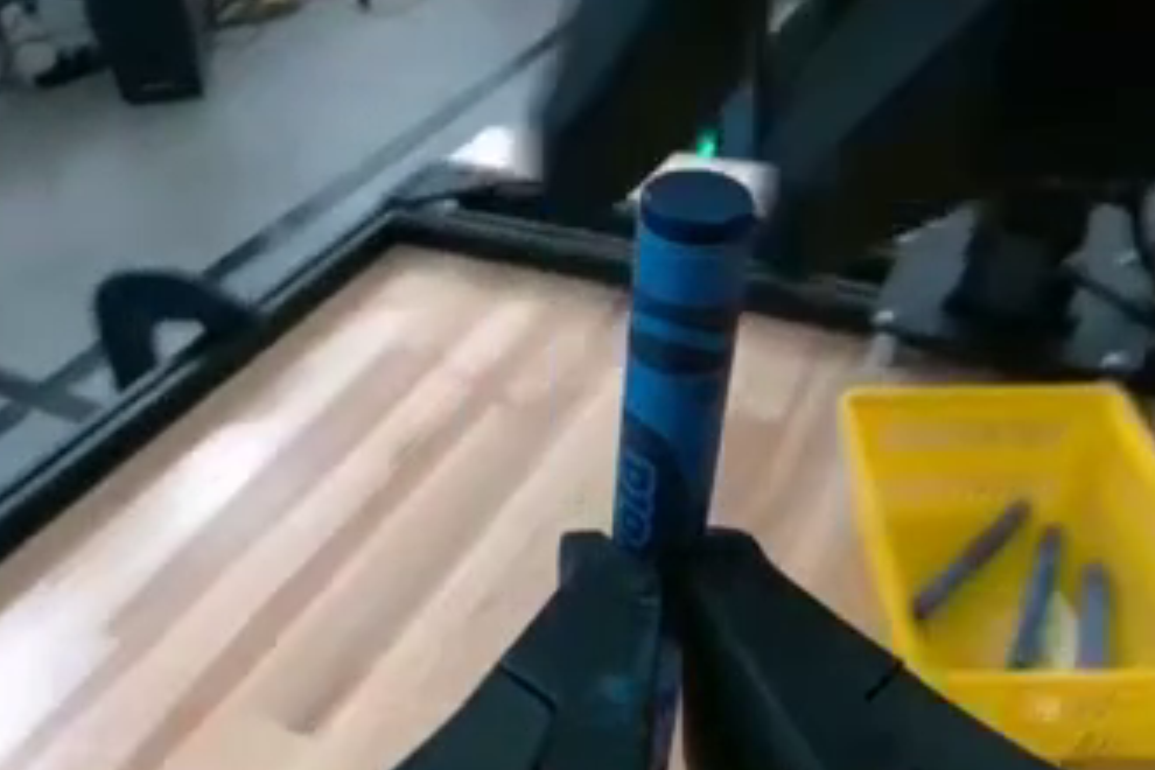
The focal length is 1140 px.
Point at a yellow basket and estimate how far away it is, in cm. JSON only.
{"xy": [964, 449], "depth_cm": 47.1}
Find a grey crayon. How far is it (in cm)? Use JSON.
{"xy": [981, 551], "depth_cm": 45.0}
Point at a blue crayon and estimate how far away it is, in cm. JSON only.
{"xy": [691, 222], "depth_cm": 8.7}
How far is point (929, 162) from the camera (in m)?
0.112
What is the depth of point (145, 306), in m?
0.621
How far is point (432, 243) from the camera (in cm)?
71.3
